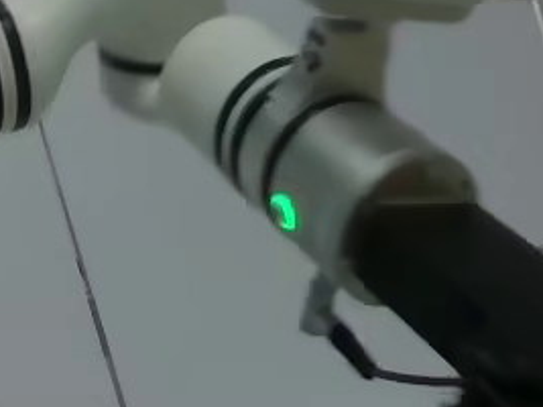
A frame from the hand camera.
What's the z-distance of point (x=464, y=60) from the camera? Depth: 95.7 cm.
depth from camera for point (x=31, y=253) Somewhere near 86.7 cm.
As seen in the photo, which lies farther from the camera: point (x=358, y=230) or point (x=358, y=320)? Point (x=358, y=320), it's more distant.
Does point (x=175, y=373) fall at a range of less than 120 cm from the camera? Yes.
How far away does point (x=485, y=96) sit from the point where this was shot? Approximately 96.0 cm.
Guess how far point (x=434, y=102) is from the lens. The camera is 94.9 cm from point (x=434, y=102).
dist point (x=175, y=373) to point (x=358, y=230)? Somewhere around 47.0 cm.
